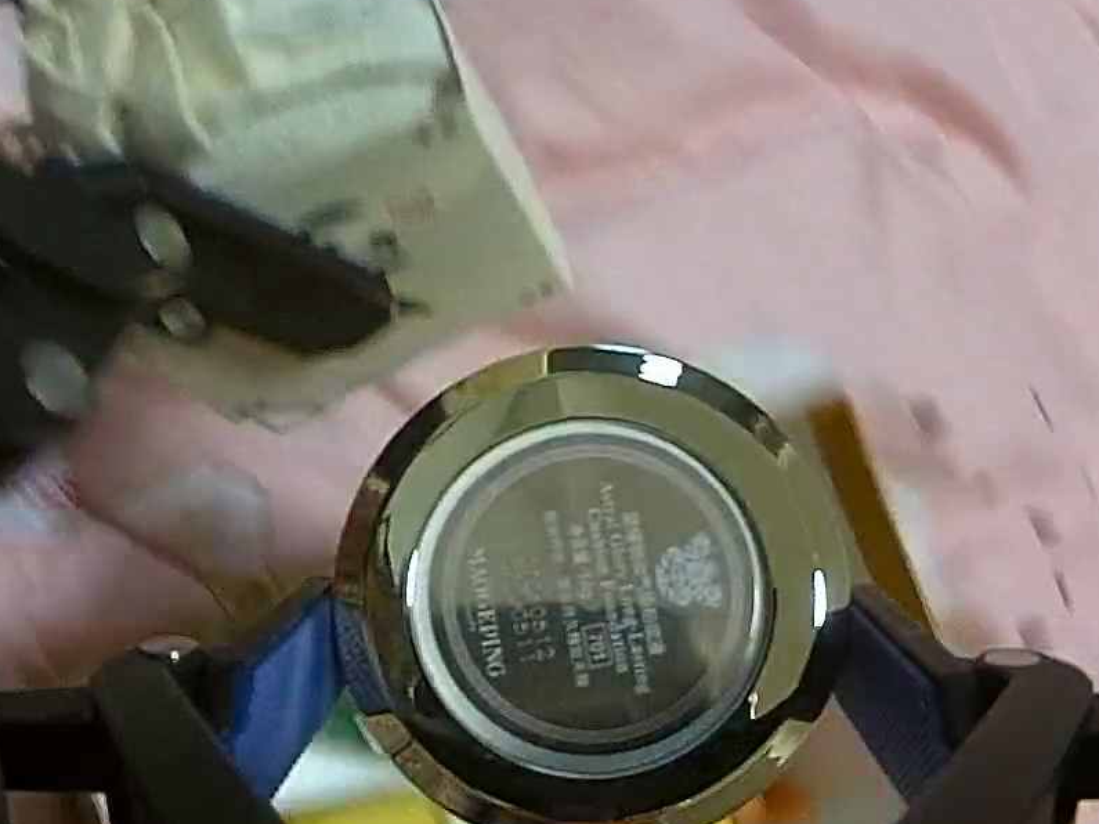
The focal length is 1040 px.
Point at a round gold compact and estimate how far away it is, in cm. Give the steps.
Position in the image: (592, 571)
Edge pixels: (380, 459), (800, 739)
Size in the image = sqrt((800 - 380)^2 + (739 - 459)^2) = 505 px
Actual size: about 6.6 cm
Depth = focal length * actual size / size in the image = 1040 * 6.6 / 505 = 13.6 cm
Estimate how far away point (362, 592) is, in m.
0.129
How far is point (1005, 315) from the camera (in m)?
0.415
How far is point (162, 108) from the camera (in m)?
0.106
